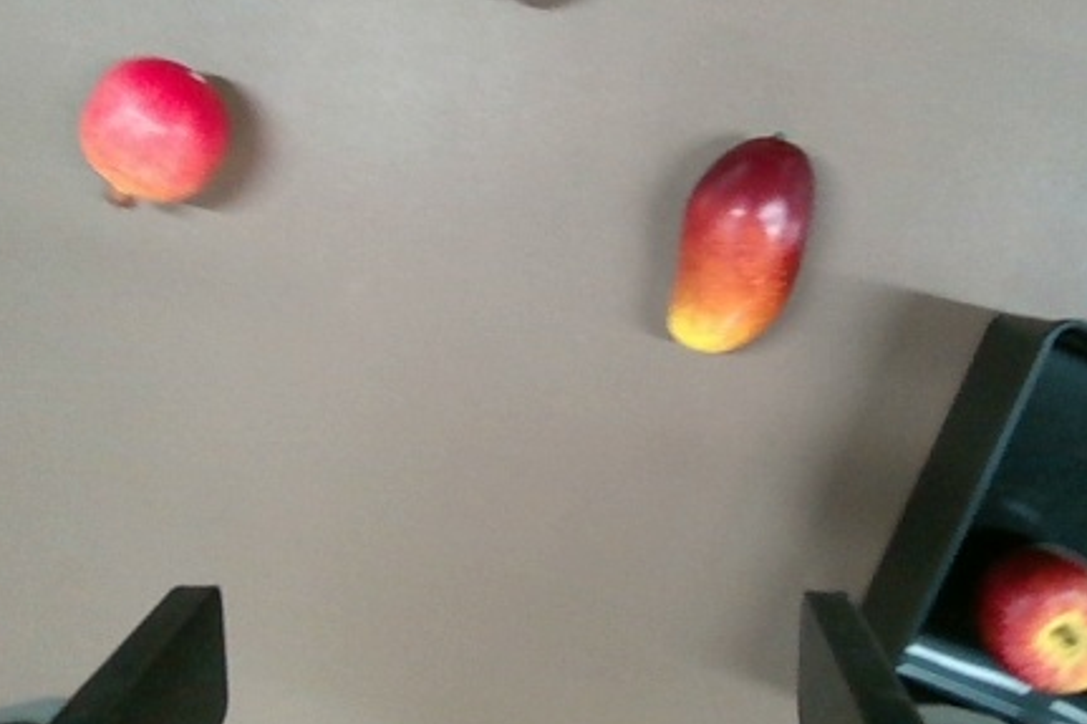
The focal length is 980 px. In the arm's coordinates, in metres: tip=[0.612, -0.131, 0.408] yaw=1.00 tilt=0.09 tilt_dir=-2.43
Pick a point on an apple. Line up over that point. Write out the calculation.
Apple: at (1055, 621)
Spot straight below the gripper: (620, 335)
Gap right in the picture ≈ 0.226 m
Gap up in the picture ≈ -0.143 m
Picture right, in the arm's axes = (cos(yaw), sin(yaw)) = (cos(1.00), sin(1.00)) = (0.540, 0.841)
Picture up, in the arm's axes = (-sin(yaw), cos(yaw)) = (-0.841, 0.540)
Move = gap right × picture right + gap up × picture up = 0.226 × (0.540, 0.841) + (-0.143) × (-0.841, 0.540) = (0.242, 0.113) m
Target = tip + move = (0.612, -0.131) + (0.242, 0.113) = (0.854, -0.018) m
Length of the move = √(0.242² + 0.113²) = 0.267 m
Lined up already (within 0.02 m)? 0.267 ≥ 0.02, so no
